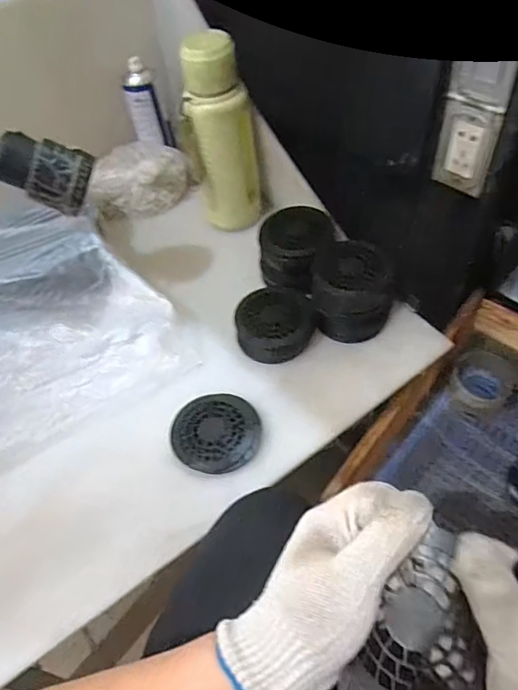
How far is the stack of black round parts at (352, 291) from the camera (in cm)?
66.1
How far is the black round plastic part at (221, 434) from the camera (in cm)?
59.6
